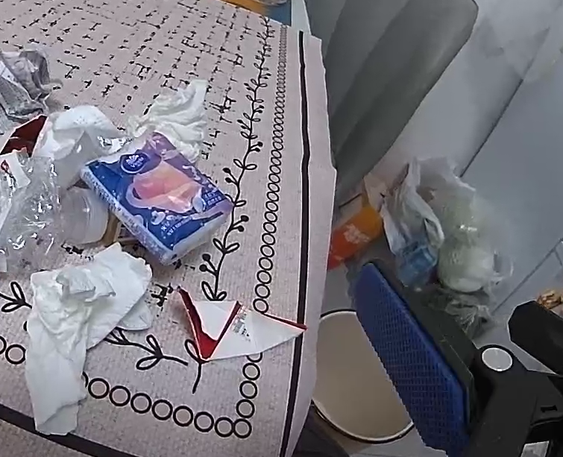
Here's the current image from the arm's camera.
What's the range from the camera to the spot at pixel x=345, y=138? ~101.5 centimetres.
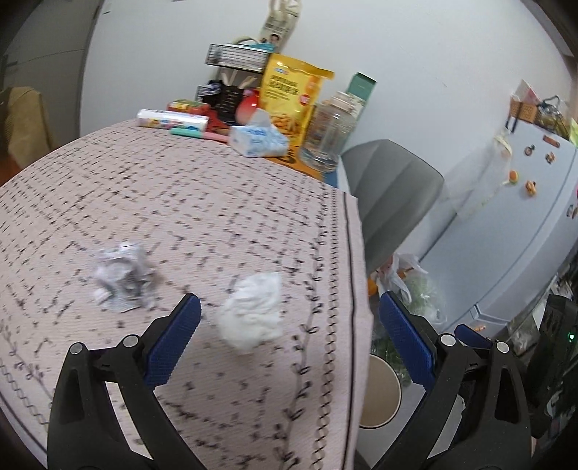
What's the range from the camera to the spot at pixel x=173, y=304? ~18.5 centimetres.
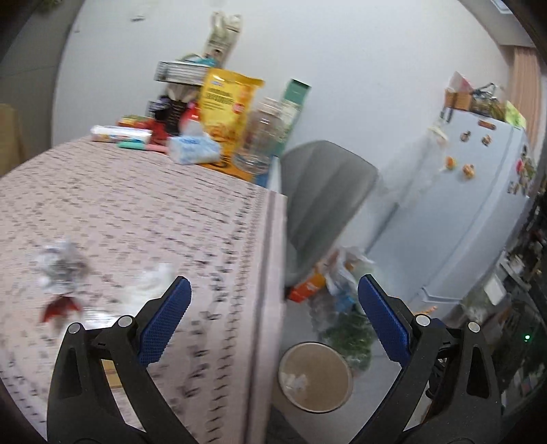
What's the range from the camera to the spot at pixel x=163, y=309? ~7.8 centimetres.
